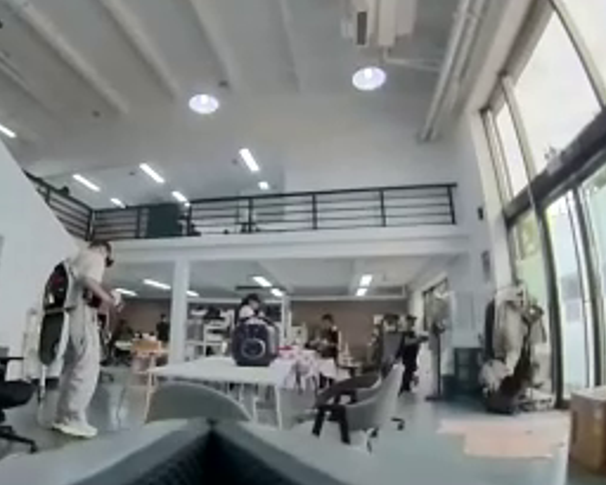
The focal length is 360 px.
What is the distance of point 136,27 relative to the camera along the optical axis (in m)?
5.022

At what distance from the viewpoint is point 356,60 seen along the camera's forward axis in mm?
6389

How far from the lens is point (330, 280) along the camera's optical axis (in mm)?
7231

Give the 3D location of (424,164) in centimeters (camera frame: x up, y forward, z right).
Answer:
(152.4, 707.1, 244.3)

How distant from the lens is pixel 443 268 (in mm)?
7369

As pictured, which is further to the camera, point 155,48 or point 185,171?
point 185,171

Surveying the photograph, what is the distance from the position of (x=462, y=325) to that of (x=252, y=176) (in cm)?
477.1

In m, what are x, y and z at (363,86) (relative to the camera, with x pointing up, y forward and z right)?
(2.681, 5.996, 1.111)

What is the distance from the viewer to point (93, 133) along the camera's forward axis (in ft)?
22.493

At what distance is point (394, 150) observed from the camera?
23.386 feet

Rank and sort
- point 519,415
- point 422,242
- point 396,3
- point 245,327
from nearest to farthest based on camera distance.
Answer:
1. point 245,327
2. point 519,415
3. point 396,3
4. point 422,242

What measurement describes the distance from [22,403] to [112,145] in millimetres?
6318

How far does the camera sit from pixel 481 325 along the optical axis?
5.738m

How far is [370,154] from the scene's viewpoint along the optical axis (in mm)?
7105

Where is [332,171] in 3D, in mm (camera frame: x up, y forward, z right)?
(1384, 7015, 598)

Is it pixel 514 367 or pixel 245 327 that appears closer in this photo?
pixel 245 327

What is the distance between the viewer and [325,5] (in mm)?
5225

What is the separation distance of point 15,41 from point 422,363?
9.597m

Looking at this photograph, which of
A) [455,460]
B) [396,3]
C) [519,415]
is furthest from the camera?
[396,3]

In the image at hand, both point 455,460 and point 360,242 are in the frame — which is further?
point 360,242

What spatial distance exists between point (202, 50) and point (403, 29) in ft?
11.574

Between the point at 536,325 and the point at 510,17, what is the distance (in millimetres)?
3857

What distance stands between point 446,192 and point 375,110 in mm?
2191
